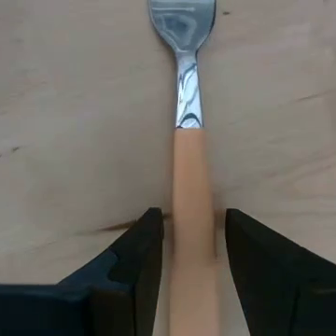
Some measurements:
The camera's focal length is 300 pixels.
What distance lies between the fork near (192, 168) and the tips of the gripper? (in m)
0.021 meters

